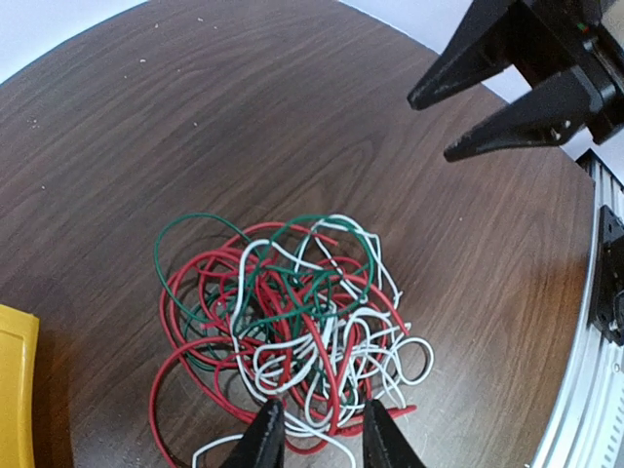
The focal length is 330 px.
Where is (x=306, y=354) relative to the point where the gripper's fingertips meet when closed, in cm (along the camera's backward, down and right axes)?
(-7.4, 0.6, -0.8)

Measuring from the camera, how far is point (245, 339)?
0.183 meters

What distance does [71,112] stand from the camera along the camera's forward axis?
0.810ft

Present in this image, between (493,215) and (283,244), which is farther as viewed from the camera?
(493,215)

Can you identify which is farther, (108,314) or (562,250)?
(562,250)

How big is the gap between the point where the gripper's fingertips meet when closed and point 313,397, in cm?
10.1

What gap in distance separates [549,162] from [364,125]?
268 millimetres

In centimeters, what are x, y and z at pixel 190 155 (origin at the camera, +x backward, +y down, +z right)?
(-25.0, -7.3, -10.7)

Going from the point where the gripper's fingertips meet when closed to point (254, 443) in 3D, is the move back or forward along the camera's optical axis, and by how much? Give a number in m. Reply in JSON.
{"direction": "back", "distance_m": 0.027}

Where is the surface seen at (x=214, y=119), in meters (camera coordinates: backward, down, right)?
(-0.271, -0.112, -0.095)

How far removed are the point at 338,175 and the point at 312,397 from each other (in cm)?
17.3

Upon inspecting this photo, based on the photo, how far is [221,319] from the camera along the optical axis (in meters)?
0.200

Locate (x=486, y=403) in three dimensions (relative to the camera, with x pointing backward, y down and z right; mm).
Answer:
(-206, 120, 125)

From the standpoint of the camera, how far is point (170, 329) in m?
0.191

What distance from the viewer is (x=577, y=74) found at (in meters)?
0.095

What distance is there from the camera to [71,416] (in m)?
0.149

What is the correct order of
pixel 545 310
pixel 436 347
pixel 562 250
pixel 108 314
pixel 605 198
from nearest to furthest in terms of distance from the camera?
pixel 108 314 < pixel 436 347 < pixel 545 310 < pixel 562 250 < pixel 605 198

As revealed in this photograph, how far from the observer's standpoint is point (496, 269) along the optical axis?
0.852 feet

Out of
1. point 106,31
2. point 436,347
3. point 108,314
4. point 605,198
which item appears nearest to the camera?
point 108,314

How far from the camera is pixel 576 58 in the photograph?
0.309ft

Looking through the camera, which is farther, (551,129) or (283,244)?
(283,244)

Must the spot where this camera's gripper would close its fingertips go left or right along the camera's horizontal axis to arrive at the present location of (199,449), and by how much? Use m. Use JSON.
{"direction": "left", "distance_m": 0.074}

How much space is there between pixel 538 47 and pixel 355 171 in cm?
17.9

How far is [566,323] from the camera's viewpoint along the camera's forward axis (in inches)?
9.89

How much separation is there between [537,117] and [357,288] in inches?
5.45

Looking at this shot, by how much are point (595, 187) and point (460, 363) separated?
381 mm

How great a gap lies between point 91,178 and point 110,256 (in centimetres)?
7.8
